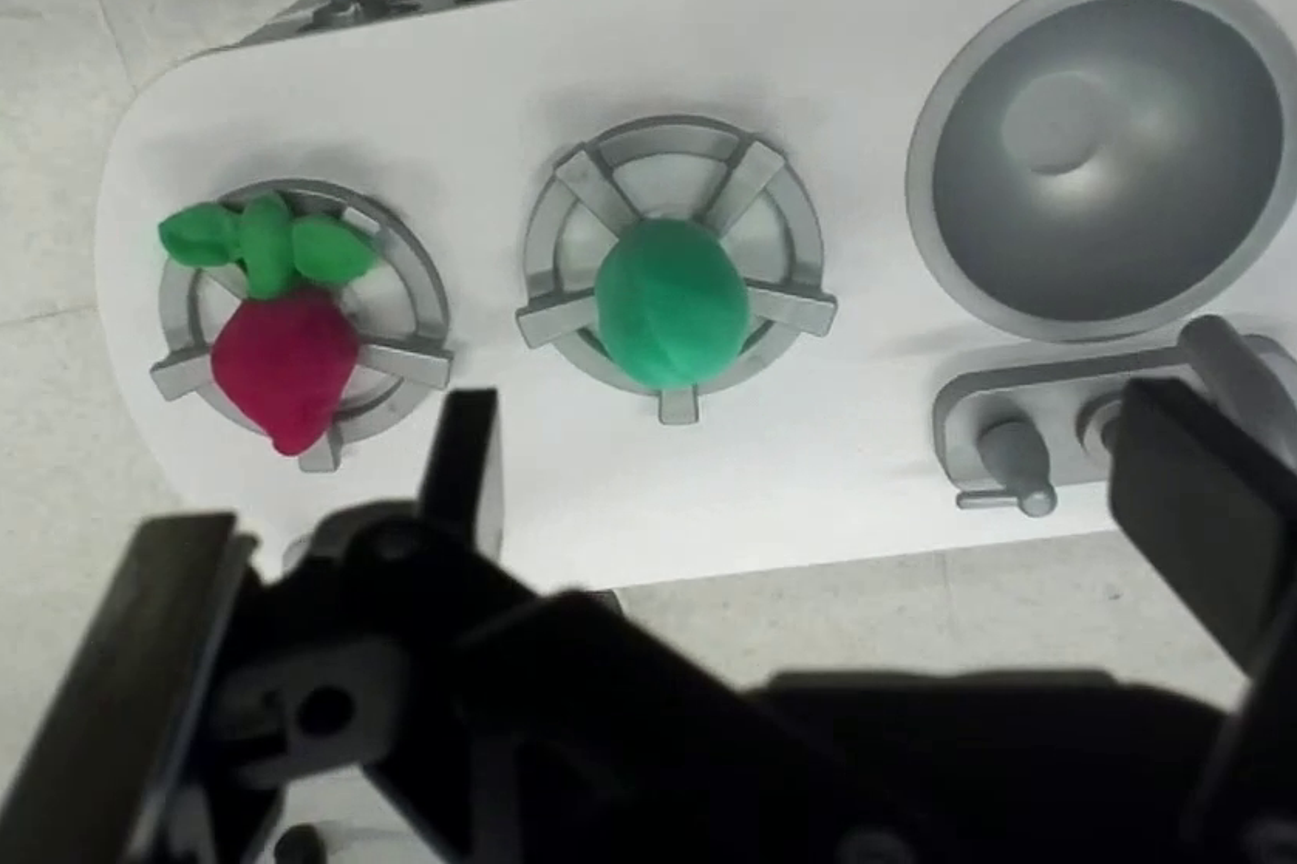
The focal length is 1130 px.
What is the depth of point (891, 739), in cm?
8.9
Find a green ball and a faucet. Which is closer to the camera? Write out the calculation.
Green ball: at (674, 305), depth ≈ 44.0 cm
Faucet: at (1059, 408), depth ≈ 50.7 cm
Comparison: 44.0 < 50.7
Answer: green ball
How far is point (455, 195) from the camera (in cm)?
49.0
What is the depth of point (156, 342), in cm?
51.7
